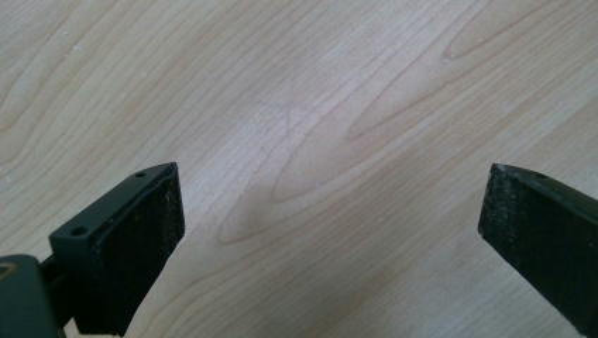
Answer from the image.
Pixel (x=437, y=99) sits 12.1 centimetres from the camera.
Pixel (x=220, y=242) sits 12.7 centimetres from the camera.
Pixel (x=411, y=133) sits 12.1 centimetres from the camera.
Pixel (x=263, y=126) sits 12.9 centimetres from the camera.
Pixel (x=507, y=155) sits 11.5 centimetres from the camera.
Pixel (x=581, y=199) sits 6.7 centimetres from the camera.
